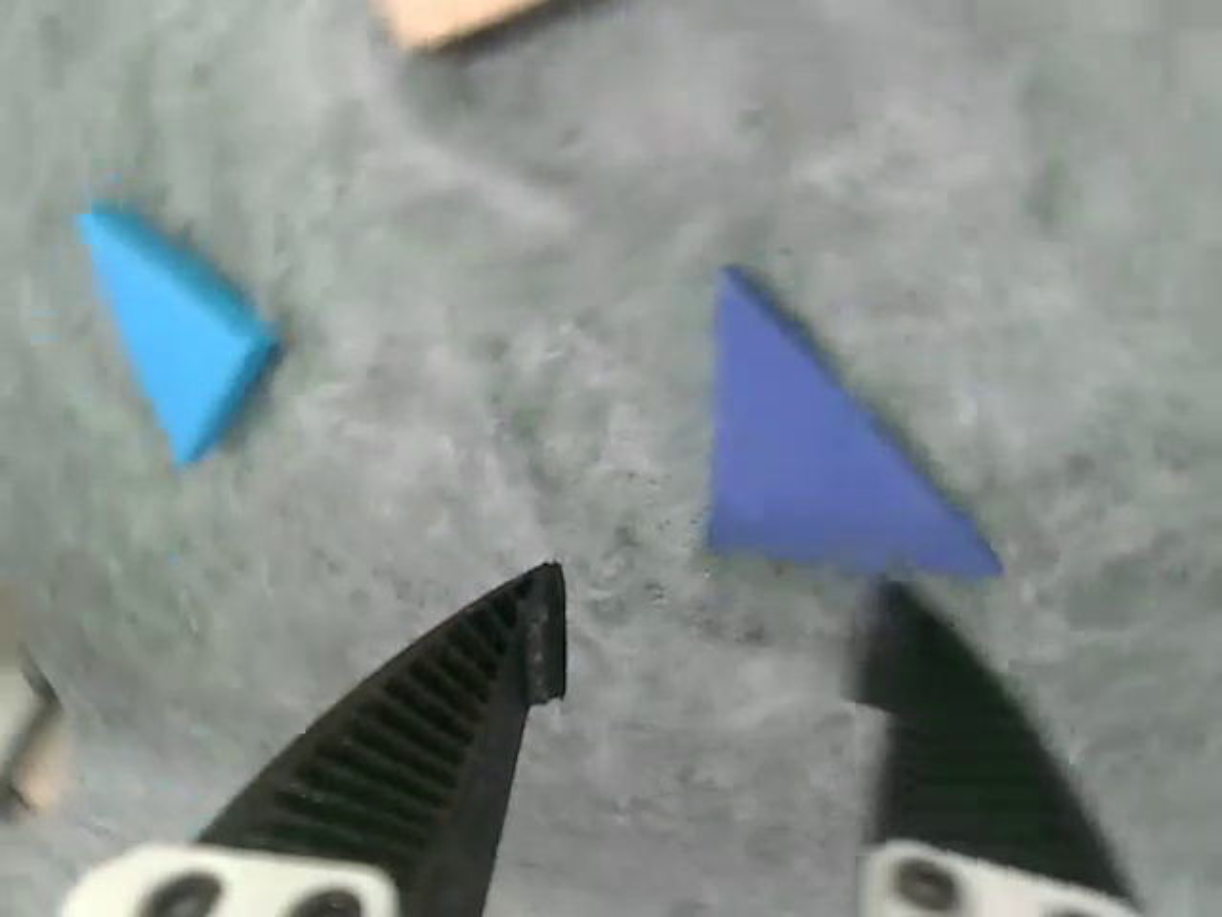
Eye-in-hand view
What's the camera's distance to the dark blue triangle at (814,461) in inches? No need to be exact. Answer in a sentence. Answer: The distance from the camera to the dark blue triangle at (814,461) is 6 inches.
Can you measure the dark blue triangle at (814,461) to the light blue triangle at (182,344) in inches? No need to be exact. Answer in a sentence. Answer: The distance separating the dark blue triangle at (814,461) and the light blue triangle at (182,344) is roughly 4 inches.
